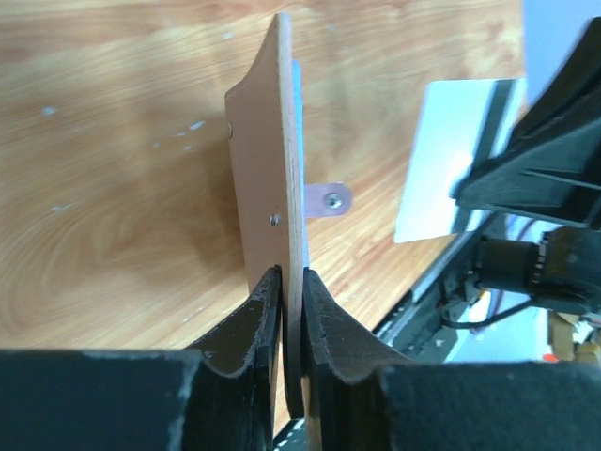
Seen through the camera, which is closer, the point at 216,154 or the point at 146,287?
the point at 146,287

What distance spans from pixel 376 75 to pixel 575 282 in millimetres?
288

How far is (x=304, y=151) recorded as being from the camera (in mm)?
277

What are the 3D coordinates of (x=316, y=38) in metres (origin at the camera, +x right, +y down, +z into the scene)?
(0.011, -0.127, 0.276)

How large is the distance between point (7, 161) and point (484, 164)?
0.705 feet

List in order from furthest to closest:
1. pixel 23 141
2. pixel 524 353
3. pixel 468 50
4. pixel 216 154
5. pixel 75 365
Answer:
1. pixel 524 353
2. pixel 468 50
3. pixel 216 154
4. pixel 23 141
5. pixel 75 365

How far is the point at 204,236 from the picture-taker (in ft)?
0.73

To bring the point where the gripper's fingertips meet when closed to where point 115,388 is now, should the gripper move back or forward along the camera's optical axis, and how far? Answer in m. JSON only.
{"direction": "back", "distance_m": 0.117}

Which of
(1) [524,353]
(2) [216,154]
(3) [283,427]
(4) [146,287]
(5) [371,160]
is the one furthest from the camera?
(1) [524,353]

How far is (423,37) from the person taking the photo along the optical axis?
380 millimetres

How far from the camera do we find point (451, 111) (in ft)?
0.60

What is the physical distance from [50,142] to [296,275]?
0.410 feet

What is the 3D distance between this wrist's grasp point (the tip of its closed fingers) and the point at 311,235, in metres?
0.14

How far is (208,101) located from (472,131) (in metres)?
0.14

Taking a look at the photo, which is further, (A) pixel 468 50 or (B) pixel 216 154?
(A) pixel 468 50

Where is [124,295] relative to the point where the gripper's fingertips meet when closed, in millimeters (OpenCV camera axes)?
(-82, 15, 44)

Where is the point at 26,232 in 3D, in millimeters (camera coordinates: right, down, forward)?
(-111, 3, 162)

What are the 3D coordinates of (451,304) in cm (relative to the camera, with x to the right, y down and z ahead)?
(16.8, 8.9, 45.4)

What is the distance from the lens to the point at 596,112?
0.646 feet

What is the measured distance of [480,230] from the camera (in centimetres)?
51.5

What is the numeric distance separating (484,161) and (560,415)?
198 millimetres

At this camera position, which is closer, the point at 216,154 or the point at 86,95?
the point at 86,95

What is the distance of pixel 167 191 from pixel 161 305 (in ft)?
0.19

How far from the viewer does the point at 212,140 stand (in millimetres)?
223

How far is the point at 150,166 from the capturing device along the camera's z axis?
0.20 meters

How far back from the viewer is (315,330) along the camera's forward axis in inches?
3.57

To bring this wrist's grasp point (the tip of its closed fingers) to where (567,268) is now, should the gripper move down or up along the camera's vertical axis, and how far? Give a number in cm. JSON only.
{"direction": "down", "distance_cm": 2.4}
